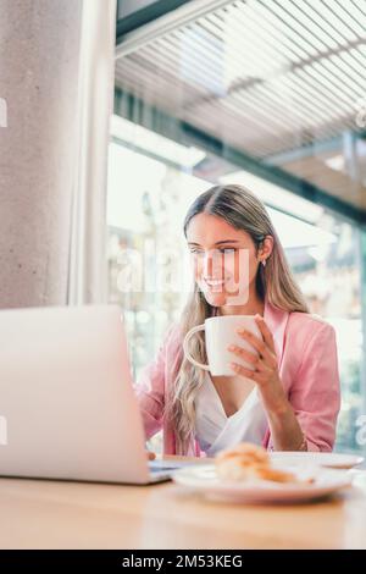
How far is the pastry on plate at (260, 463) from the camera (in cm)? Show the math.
Opposite edges: (216, 471), (312, 477)
Physical size ≈ 10.2 cm
Size in the image = √((312 - 216)² + (477 - 471)²) = 96 px
Focal length ≈ 630 px
Depth = focal length · physical size / size in the image = 630 · 10.2 / 96 = 66.9 cm
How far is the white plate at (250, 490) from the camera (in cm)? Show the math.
Opposite edges: (172, 480), (351, 484)
Physical size ≈ 18.6 cm
Size in the image = √((351 - 172)² + (484 - 480)²) = 179 px
Depth = focal length · physical size / size in the image = 630 · 18.6 / 179 = 65.5 cm
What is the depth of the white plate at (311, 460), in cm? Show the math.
Opposite edges: (270, 456), (362, 462)
Physical size ≈ 13.0 cm
Size in the image = √((362 - 270)² + (462 - 456)²) = 92 px
Depth = focal length · physical size / size in the image = 630 · 13.0 / 92 = 89.0 cm
